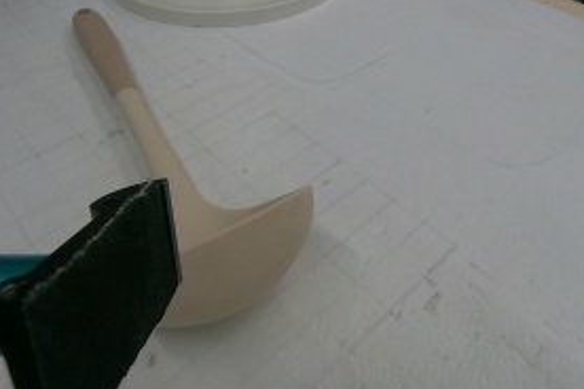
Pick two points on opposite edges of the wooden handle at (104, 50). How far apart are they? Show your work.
Real size ≈ 2.2 cm
Edge pixels: (89, 59), (118, 42)
Apparent size = √((118 - 89)² + (59 - 42)²) = 34 px
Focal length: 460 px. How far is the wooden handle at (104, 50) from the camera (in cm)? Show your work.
Depth = focal length · real size / apparent size = 460 · 2.2 / 34 = 29.8 cm
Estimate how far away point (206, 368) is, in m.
0.17
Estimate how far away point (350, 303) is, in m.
0.19
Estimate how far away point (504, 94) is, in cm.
29.9
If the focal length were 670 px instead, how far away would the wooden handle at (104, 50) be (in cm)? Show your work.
Depth = focal length · real size / apparent size = 670 · 2.2 / 34 = 43.4 cm
